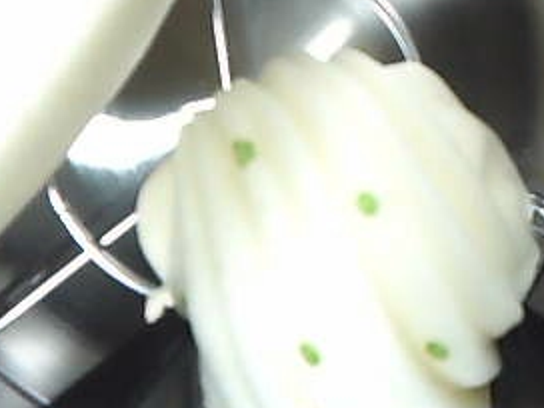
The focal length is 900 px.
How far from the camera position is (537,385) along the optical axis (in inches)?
3.83

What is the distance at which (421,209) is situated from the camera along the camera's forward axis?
0.334 ft

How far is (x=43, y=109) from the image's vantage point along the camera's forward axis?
0.351ft

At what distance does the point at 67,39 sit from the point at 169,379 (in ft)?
0.132

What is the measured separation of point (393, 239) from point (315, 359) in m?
0.016

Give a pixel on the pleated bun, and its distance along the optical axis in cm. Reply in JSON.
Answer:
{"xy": [345, 267], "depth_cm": 10.0}

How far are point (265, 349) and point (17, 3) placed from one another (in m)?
0.047

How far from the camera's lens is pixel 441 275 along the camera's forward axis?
0.336 ft

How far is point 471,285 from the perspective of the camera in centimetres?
10.4

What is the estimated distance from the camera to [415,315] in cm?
10.2

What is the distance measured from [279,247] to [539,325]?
0.034 metres

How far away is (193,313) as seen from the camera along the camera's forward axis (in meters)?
0.107

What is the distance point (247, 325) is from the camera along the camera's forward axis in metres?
0.101

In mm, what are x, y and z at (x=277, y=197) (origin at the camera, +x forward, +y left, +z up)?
(102, -1, 1)

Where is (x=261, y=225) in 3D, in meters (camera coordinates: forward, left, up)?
(0.102, 0.001, -0.002)
